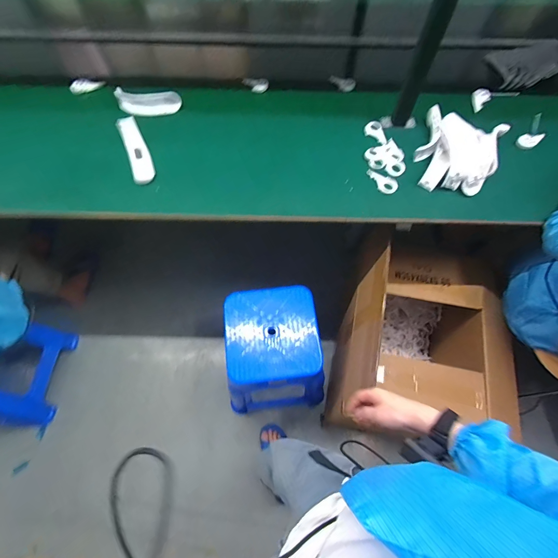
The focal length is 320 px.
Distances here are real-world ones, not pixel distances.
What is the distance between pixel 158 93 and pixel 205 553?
5.062 feet

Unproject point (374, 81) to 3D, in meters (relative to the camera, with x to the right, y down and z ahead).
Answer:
(0.516, -1.072, 1.738)

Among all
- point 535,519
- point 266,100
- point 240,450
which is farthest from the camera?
point 240,450

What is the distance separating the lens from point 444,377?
0.954m

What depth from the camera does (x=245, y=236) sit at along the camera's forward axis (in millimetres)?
1578

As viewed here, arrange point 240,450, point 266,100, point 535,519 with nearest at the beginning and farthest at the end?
point 535,519, point 266,100, point 240,450

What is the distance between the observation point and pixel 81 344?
4.802 ft

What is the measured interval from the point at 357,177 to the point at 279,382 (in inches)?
25.51

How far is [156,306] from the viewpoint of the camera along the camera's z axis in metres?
1.616

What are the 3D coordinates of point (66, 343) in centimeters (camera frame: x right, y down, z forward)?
(-93.4, 28.1, 140.8)

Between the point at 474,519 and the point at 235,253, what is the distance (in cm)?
145.3

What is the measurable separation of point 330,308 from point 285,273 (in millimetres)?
291

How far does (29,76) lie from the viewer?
2060 mm

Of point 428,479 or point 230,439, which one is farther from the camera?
point 230,439

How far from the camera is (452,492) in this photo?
26.9 cm

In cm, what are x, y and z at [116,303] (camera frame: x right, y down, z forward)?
(-78.6, 11.7, 155.5)

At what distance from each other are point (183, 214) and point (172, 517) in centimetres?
106.6

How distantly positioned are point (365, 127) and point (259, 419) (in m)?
1.195

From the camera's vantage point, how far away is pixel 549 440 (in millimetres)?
1313

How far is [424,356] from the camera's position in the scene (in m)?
1.413

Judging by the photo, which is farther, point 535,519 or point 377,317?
point 377,317

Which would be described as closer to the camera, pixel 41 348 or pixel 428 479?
pixel 428 479

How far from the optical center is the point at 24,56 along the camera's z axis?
1.969m
